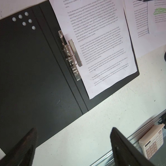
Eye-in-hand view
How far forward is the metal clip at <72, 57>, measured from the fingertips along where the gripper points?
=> 19.8 cm
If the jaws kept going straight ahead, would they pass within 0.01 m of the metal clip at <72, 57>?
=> Nope
